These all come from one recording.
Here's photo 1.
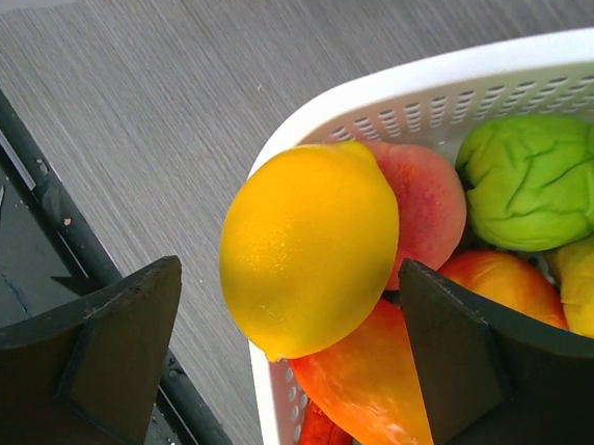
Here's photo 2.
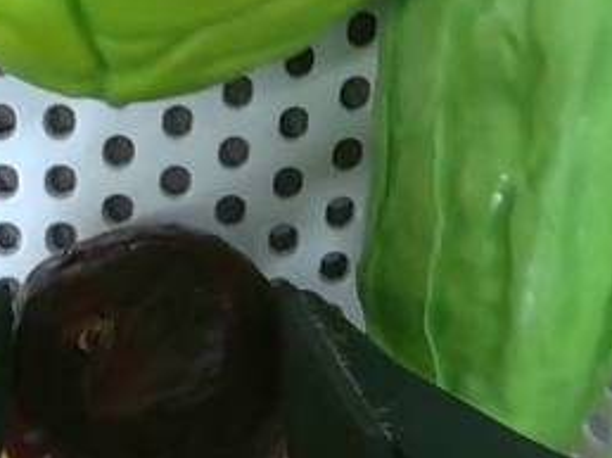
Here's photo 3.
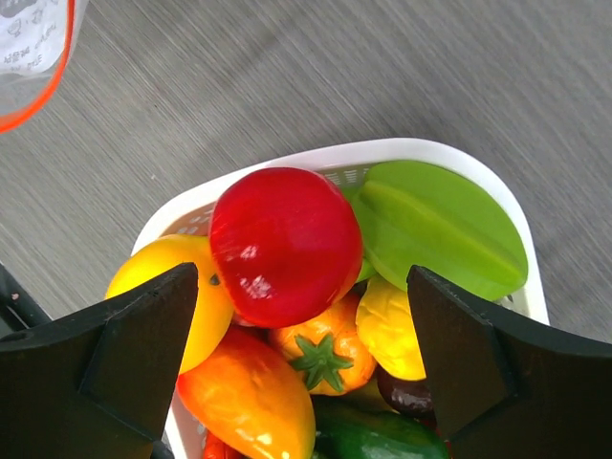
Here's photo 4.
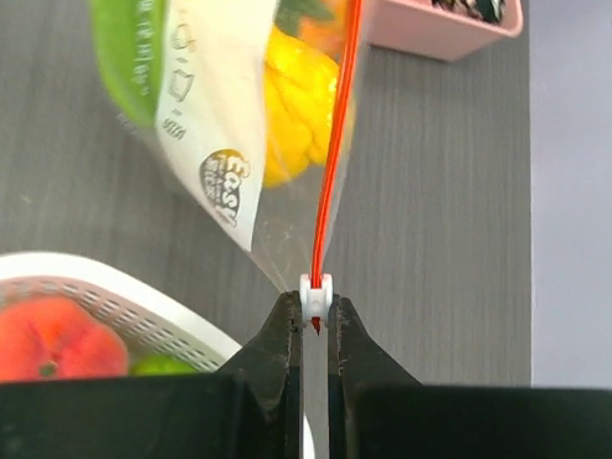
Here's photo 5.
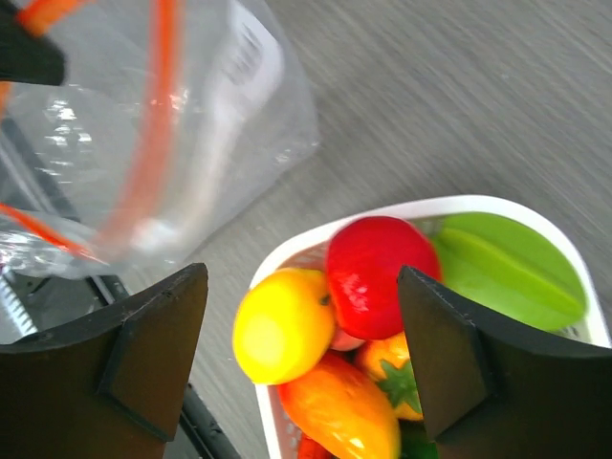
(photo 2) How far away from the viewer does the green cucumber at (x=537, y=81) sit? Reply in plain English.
The distance between the lens and the green cucumber at (x=537, y=81) is 12.7 centimetres.

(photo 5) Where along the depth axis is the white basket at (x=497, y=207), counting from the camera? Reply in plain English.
Looking through the camera, the white basket at (x=497, y=207) is about 24.4 centimetres away.

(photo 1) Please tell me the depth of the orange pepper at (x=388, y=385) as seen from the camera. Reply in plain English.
The scene depth at the orange pepper at (x=388, y=385) is 15.9 centimetres.

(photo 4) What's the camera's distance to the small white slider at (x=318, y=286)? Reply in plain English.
The depth of the small white slider at (x=318, y=286) is 13.5 centimetres.

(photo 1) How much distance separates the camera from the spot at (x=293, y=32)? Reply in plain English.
The camera's distance to the spot at (x=293, y=32) comes out to 25.2 centimetres.

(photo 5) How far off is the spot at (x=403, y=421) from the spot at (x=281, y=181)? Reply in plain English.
The distance from the spot at (x=281, y=181) to the spot at (x=403, y=421) is 24.1 centimetres.

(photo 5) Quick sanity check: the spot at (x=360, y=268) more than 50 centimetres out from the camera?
no

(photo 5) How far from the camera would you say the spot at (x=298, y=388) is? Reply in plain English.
From the lens, the spot at (x=298, y=388) is about 26.6 centimetres away.

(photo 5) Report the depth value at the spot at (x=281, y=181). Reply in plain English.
From the look of it, the spot at (x=281, y=181) is 38.0 centimetres from the camera.

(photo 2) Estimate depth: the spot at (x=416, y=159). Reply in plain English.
The camera is separated from the spot at (x=416, y=159) by 13.8 centimetres.

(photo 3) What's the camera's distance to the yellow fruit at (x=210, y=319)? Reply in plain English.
The depth of the yellow fruit at (x=210, y=319) is 19.4 centimetres.

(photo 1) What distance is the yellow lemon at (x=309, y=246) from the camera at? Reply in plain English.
Along the camera's viewing axis, the yellow lemon at (x=309, y=246) is 13.4 centimetres out.

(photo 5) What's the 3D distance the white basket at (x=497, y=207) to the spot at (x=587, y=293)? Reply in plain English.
The white basket at (x=497, y=207) and the spot at (x=587, y=293) sit about 7.3 centimetres from each other.

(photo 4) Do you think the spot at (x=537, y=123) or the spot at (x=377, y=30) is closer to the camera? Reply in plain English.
In the depth comparison of the spot at (x=537, y=123) and the spot at (x=377, y=30), the closer one is the spot at (x=377, y=30).

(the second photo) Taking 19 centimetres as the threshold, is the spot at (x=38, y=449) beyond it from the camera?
no

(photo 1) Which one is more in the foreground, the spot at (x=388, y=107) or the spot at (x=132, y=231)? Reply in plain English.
Between the spot at (x=388, y=107) and the spot at (x=132, y=231), the one more in the foreground is the spot at (x=388, y=107).

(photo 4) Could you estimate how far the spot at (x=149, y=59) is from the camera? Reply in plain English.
In camera coordinates, the spot at (x=149, y=59) has a depth of 18.7 centimetres.

